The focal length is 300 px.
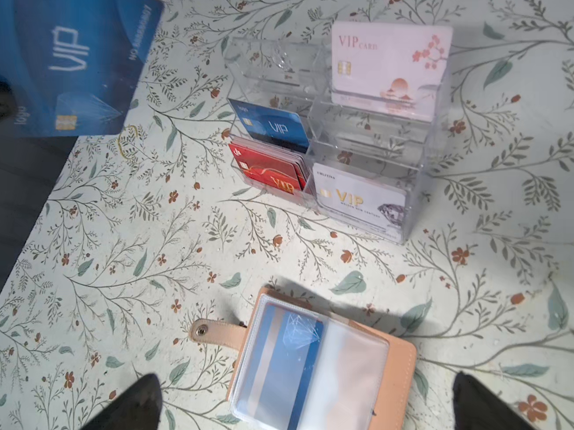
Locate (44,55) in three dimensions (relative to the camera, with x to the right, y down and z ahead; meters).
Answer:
(-0.095, -0.059, 0.126)

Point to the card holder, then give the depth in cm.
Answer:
(398, 362), 21.1 cm

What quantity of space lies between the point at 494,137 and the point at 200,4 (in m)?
0.503

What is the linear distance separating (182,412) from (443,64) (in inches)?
14.50

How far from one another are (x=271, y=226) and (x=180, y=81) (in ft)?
0.967

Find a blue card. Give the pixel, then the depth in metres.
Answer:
[70,56], 0.131 metres

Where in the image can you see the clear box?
(358,125)

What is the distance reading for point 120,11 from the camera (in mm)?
123

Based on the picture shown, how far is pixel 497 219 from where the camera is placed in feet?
0.756

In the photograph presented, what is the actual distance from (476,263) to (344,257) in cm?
11.0

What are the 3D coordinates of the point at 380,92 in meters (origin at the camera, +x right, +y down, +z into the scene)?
(0.072, -0.088, 0.223)

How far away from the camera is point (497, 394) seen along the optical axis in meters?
0.198

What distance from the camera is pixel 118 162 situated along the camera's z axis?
0.487m

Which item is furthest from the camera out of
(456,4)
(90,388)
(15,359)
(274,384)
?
(15,359)

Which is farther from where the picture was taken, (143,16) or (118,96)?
(118,96)

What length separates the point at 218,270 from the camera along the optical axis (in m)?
0.341

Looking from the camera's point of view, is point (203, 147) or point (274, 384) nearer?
point (274, 384)

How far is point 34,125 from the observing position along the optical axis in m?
0.151

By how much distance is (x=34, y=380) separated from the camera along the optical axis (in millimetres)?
419

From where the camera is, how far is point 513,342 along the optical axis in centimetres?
20.2
